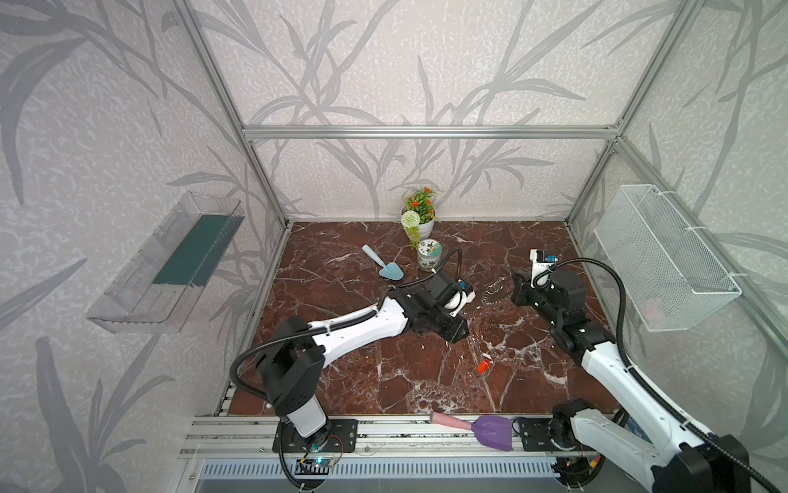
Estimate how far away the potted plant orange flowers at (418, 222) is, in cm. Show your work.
Physical span ≈ 20.0 cm
Endpoints: (418, 194), (418, 249)
Span in the image = 249 - 194 = 55 px
Focal length ≈ 300 px
Depth = focal length * physical span / span in the image = 300 * 20.0 / 55 = 109.1 cm
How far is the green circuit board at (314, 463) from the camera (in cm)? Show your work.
Physical span ≈ 9.0 cm
Endpoints: (295, 463), (334, 463)
Span in the image = 334 - 295 = 39 px
Depth = focal length * physical span / span in the image = 300 * 9.0 / 39 = 69.2 cm
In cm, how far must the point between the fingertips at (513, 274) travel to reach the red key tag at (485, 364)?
27.6
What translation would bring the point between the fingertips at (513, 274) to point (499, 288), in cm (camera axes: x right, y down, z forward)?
-3.2, 4.0, 1.7
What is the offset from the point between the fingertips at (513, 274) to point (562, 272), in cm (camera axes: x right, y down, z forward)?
4.4, -2.1, -18.1
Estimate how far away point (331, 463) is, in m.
0.71
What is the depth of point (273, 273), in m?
1.11
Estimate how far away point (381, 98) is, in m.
0.92
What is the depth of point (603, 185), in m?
1.09
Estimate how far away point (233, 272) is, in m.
0.96
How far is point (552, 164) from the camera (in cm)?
109.8
